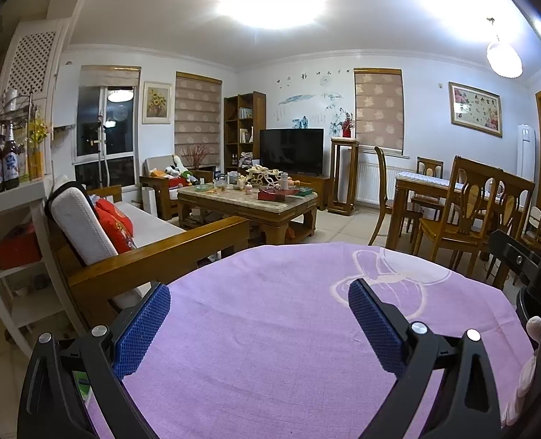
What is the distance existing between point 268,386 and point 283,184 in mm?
2077

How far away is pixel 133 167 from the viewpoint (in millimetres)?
3140

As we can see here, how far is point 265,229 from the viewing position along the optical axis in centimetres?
188.0

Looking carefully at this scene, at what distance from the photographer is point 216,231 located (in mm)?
997

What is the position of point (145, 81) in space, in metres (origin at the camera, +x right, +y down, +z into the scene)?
(-2.074, -2.360, 2.816)

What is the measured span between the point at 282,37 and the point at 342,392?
409.9cm

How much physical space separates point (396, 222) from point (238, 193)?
1.576m

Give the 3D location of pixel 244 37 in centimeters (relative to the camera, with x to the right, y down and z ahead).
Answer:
(-38.2, -299.7, 276.1)

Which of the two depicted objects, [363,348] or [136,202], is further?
[136,202]

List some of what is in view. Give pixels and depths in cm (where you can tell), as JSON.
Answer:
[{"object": "wooden sofa", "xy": [137, 240]}, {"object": "purple cloth", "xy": [282, 342], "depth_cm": 22.7}, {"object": "television", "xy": [291, 149], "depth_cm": 369.4}, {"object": "cluttered coffee table", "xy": [250, 200], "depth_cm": 201.3}]

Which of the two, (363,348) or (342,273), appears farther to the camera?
(342,273)

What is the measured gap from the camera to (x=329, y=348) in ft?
0.704

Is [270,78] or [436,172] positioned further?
[270,78]

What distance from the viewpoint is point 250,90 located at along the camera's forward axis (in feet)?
14.029

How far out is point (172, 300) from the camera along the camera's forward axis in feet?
0.910

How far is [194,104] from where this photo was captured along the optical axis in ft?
12.253

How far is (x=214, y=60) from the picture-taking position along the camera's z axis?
12.047 feet

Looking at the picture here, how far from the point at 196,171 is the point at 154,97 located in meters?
1.570
